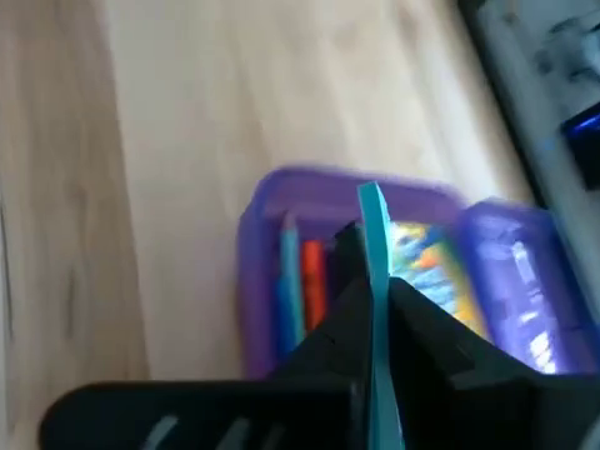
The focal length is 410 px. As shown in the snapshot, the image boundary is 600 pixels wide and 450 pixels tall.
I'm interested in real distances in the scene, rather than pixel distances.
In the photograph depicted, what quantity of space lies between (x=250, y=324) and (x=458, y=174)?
0.21 metres

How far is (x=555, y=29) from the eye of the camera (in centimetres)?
299.2

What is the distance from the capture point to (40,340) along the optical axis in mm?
153

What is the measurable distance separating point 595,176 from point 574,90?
90.1 cm

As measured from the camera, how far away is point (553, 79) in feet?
8.71

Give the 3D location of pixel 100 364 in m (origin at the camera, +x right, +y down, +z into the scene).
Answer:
(-0.074, 0.052, 0.158)

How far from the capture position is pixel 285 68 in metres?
0.26

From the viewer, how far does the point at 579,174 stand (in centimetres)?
234.6

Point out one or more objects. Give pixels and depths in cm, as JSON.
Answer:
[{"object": "orange pen", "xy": [311, 278], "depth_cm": 20.4}]

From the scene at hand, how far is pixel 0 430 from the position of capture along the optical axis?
0.14 meters

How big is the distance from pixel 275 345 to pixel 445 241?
11.1 centimetres

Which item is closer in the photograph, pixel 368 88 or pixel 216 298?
pixel 216 298

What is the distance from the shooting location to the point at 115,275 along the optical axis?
17.2 centimetres

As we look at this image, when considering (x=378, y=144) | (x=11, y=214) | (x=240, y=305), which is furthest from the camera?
(x=378, y=144)

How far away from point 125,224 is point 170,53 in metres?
0.10

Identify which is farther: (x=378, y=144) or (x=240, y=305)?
(x=378, y=144)

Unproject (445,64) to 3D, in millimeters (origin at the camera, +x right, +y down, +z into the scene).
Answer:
(133, -147, 356)

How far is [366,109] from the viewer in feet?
0.93
